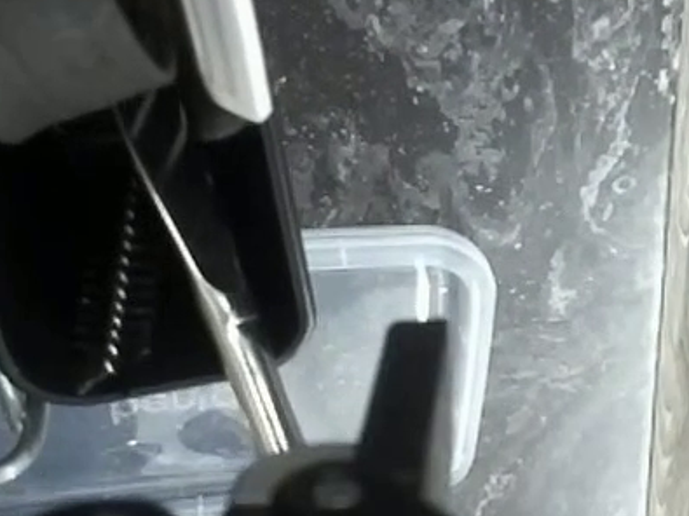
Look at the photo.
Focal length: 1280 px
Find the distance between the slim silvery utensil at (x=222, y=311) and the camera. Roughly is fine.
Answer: approximately 265 mm
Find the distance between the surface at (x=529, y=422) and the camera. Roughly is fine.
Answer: approximately 550 mm
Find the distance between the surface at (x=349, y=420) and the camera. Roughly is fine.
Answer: approximately 529 mm
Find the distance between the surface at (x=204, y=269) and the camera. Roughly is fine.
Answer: approximately 265 mm
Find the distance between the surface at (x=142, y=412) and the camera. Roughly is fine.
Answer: approximately 513 mm
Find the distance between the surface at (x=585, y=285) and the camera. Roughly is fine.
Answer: approximately 495 mm
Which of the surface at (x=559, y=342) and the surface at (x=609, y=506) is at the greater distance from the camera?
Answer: the surface at (x=609, y=506)
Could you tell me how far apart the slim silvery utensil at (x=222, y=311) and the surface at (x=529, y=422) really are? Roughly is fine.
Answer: approximately 309 mm
